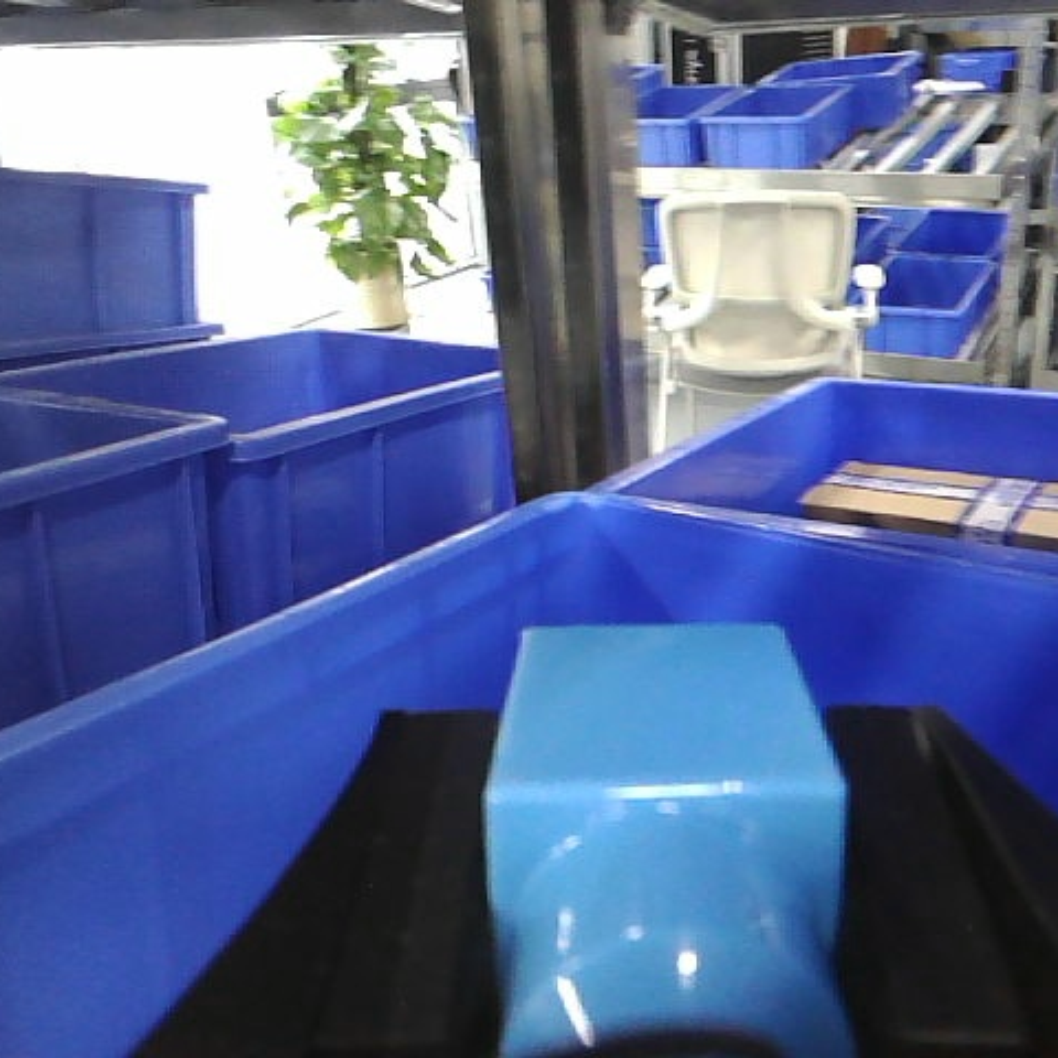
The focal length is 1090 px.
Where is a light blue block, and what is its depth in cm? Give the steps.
Location: (666, 794)
Endpoints: (487, 849), (844, 837)
Apparent span = √((844 - 487)² + (849 - 837)²) = 357 px
Real span ≈ 3.1 cm
Distance = focal length · real span / apparent span = 1090 · 3.1 / 357 = 9.5 cm
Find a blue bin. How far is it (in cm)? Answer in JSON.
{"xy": [369, 439], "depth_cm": 77.7}
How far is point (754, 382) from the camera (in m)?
2.30
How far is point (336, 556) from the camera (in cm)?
76.8
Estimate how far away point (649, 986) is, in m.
0.09
